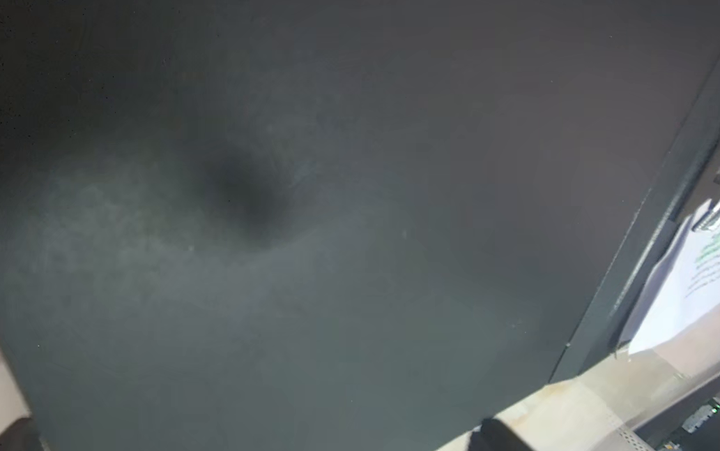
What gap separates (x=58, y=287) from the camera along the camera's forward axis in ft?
0.28

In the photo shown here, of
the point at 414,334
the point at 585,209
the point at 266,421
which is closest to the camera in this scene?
the point at 266,421

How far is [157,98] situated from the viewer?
2.96 inches

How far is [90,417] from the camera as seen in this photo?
0.360 feet

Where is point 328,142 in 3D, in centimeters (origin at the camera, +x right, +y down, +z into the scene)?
(-0.8, -1.7, 10.1)

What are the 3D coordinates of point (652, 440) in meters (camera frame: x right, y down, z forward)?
(0.284, 0.198, 0.578)

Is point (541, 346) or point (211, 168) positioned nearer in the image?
point (211, 168)

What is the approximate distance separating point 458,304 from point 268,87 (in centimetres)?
11.2

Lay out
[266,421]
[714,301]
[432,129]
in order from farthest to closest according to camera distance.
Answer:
[714,301]
[266,421]
[432,129]

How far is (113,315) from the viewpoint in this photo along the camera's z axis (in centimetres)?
9.7

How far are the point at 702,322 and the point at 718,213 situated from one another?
198mm

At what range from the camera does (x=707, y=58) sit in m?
0.18

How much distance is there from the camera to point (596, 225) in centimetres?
20.6

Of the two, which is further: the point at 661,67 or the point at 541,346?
the point at 541,346

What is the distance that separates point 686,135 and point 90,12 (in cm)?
21.4

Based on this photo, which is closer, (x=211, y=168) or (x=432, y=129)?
(x=211, y=168)

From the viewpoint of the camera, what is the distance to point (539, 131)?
0.14 meters

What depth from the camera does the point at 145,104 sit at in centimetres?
7.4

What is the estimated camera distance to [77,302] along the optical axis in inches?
3.54

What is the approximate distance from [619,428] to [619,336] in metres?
0.24

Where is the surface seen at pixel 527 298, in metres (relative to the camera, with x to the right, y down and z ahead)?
(0.062, 0.026, 0.208)

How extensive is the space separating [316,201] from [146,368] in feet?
0.19

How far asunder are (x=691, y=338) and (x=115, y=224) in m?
0.47
